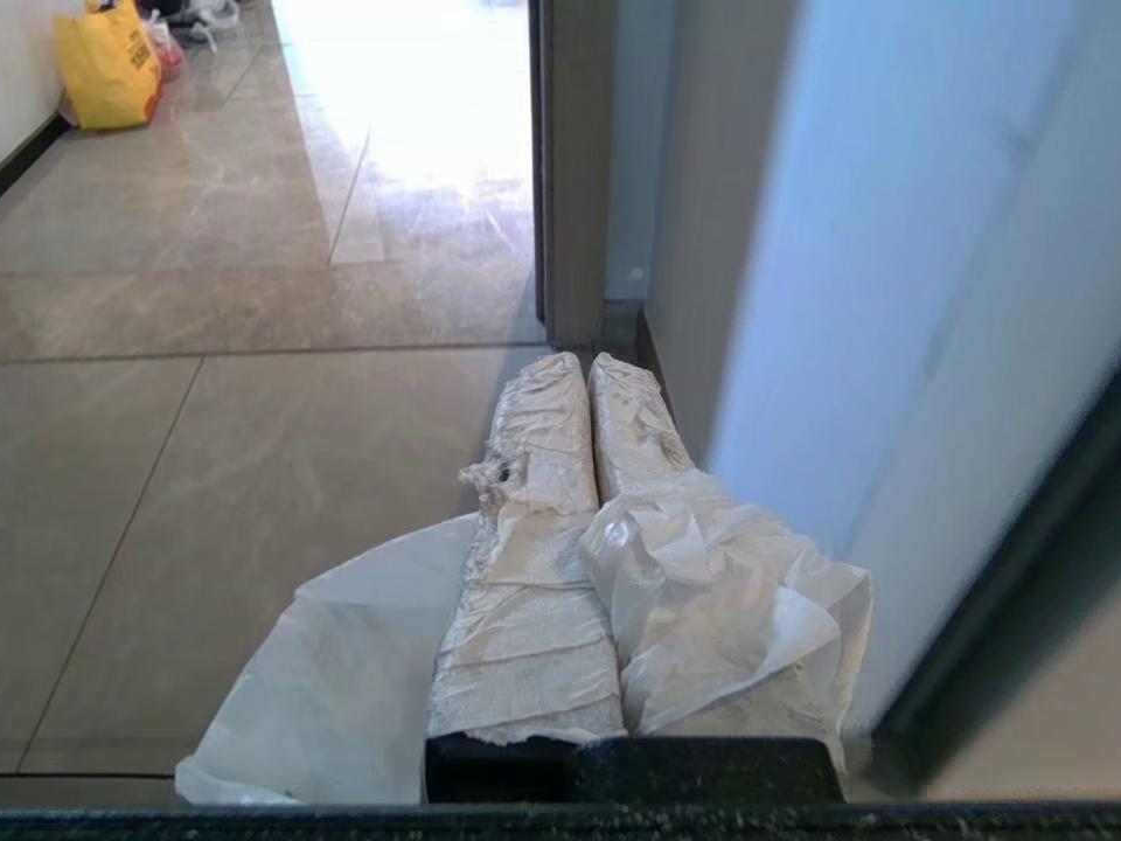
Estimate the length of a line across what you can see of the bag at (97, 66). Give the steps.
Actual size: about 22.6 cm
Opposite edges: (62, 76), (153, 51)
Apparent size = sqrt((153 - 62)^2 + (76 - 51)^2) = 94 px
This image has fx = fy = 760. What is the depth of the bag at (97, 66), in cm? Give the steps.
Depth = focal length * actual size / apparent size = 760 * 22.6 / 94 = 182.7 cm
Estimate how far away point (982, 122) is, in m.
0.321
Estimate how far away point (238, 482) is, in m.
1.004
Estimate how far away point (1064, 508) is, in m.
0.433
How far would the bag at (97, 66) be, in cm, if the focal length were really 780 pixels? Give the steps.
Depth = focal length * actual size / apparent size = 780 * 22.6 / 94 = 187.5 cm
